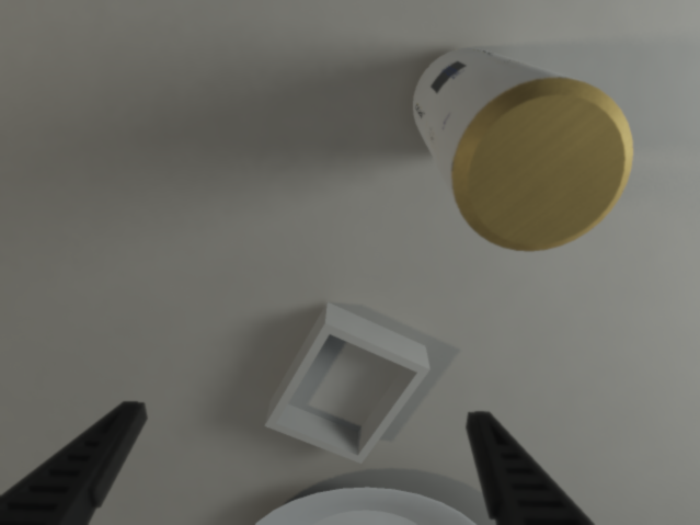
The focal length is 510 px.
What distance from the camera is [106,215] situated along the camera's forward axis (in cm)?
30.2

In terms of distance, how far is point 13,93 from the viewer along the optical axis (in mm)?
272

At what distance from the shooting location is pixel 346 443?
0.354m

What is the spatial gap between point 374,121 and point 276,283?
4.54 inches

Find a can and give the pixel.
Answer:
(523,147)

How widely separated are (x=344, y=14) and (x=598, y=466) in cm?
35.8

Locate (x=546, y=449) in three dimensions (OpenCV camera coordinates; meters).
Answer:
(0.144, 0.138, 0.378)

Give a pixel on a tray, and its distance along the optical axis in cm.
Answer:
[346, 384], 35.0 cm

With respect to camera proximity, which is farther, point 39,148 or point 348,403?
point 348,403

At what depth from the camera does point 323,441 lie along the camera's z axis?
13.60 inches

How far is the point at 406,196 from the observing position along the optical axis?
29.4 centimetres

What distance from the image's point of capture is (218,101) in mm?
272

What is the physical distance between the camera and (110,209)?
0.985 feet

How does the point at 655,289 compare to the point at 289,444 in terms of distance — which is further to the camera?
the point at 289,444

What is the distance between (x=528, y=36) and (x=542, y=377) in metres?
0.216

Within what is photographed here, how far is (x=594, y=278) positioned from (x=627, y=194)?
0.179ft

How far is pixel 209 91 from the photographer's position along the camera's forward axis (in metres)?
0.270

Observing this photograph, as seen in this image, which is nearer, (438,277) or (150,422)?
(438,277)

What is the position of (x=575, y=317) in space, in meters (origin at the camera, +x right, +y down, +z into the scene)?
(0.144, 0.035, 0.327)
